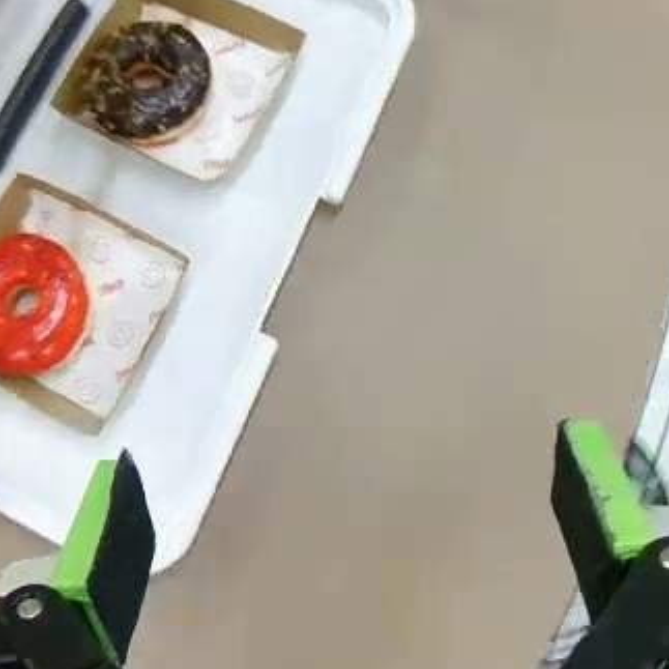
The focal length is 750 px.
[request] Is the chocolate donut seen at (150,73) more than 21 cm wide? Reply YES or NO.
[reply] NO
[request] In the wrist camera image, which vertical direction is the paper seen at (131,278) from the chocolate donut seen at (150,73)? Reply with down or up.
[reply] down
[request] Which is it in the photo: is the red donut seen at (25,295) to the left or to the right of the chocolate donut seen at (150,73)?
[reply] left
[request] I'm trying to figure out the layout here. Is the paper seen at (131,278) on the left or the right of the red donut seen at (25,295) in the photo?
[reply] right
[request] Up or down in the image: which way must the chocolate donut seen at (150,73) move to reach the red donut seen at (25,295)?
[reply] down
